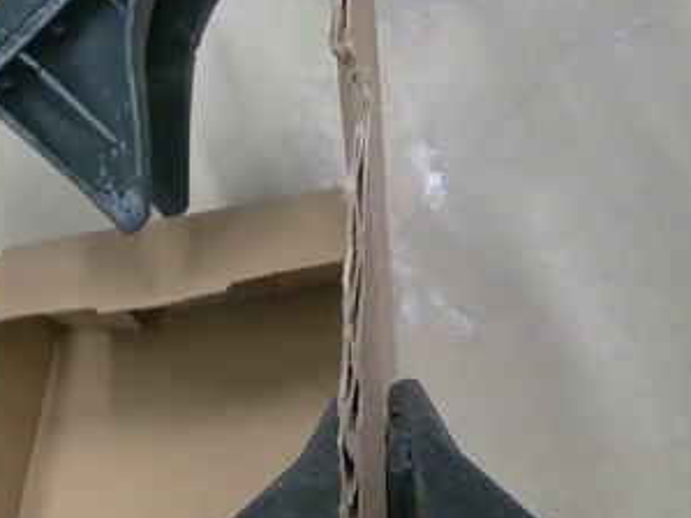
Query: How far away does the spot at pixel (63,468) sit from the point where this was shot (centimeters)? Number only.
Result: 44.7
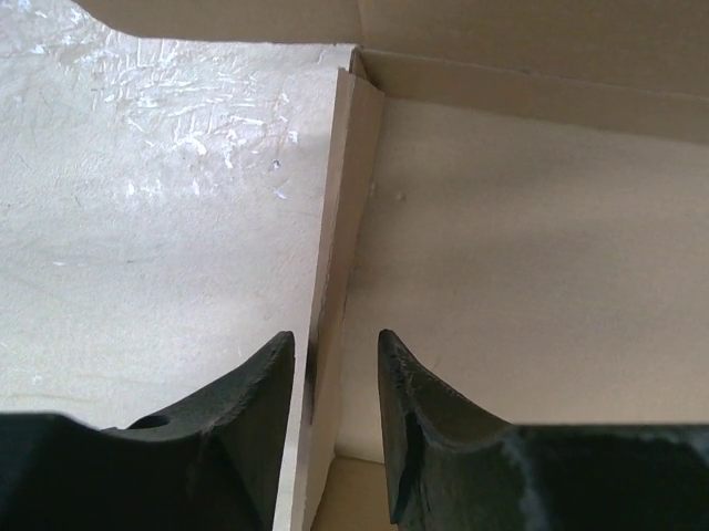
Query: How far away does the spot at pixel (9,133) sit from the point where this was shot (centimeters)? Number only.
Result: 17.7
